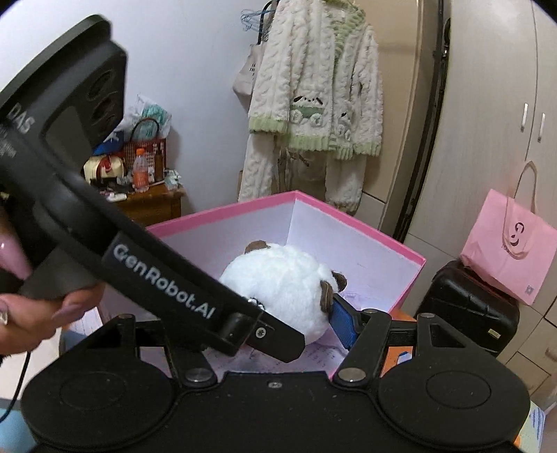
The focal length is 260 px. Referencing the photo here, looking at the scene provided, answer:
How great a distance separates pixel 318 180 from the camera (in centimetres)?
131.9

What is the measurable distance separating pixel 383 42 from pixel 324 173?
29.09 inches

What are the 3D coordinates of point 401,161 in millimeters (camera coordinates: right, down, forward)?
(547, -348, 987)

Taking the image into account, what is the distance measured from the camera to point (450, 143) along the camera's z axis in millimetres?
703

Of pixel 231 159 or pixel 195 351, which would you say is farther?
pixel 231 159

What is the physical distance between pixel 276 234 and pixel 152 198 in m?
0.75

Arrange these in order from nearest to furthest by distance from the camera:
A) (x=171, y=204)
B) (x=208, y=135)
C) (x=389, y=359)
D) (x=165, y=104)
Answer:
(x=389, y=359) < (x=171, y=204) < (x=165, y=104) < (x=208, y=135)

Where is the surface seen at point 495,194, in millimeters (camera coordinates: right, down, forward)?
(704, -150, 594)

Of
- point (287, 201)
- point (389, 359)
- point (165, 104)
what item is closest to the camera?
point (389, 359)

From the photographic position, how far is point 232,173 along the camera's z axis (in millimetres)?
1485

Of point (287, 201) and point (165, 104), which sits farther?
point (165, 104)

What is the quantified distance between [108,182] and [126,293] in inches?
42.37

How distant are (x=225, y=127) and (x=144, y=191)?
2.045 feet

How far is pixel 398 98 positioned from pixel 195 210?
4.032 feet

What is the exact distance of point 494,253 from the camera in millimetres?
577

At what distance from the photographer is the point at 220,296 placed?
81mm

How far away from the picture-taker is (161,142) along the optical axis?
1063mm

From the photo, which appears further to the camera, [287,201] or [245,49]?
[245,49]

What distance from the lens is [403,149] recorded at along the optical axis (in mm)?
957

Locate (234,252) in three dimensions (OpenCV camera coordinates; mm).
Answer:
(-51, 13, 332)

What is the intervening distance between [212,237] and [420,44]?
1149 millimetres

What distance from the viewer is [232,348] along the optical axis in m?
0.08

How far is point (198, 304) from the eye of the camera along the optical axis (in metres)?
0.08
